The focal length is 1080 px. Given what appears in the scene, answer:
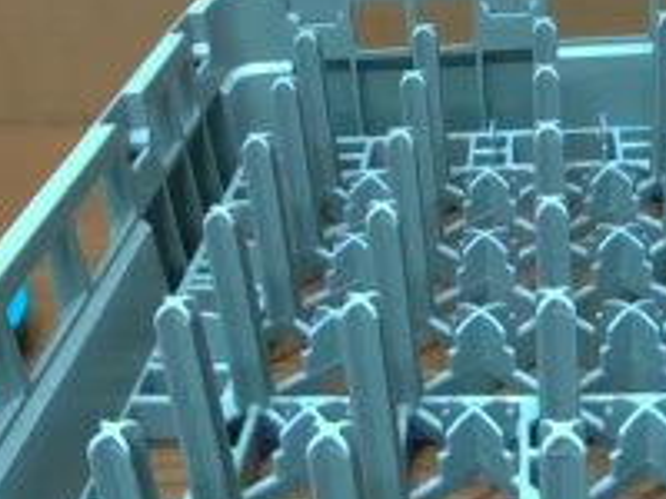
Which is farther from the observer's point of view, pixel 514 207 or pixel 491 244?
pixel 514 207

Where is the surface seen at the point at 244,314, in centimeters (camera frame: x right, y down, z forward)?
(-3.0, 2.1, 37.5)

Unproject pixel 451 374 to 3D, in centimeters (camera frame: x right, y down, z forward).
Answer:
(4.3, 4.4, 38.8)

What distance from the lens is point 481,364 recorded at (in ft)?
1.27

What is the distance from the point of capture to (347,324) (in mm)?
311

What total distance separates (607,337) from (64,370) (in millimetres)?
177

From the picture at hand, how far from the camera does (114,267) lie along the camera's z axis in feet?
1.27

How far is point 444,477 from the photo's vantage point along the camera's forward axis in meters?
0.35

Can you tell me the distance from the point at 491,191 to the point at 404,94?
5.9cm

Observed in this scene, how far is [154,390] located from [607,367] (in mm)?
163

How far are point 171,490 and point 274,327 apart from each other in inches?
3.29

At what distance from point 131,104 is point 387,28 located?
0.17 m

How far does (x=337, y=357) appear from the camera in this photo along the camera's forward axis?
41.6cm

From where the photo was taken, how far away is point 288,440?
1.200 feet

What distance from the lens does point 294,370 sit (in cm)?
42.5

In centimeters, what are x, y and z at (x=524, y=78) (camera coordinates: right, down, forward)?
(9.3, -8.3, 51.6)

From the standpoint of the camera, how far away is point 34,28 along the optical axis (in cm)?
64.5

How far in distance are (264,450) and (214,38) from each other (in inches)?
8.56

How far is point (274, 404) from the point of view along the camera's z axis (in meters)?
0.39
